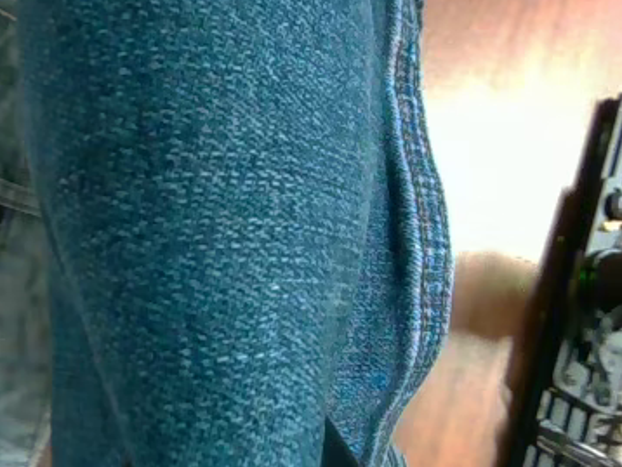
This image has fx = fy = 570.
What's the move from fingertips to the jeans at (237,181), per gripper axis (centimetres)? Return JSON. Use signs: + is right and down and forward.
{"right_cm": 0.0, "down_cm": -4.6, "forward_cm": -0.2}
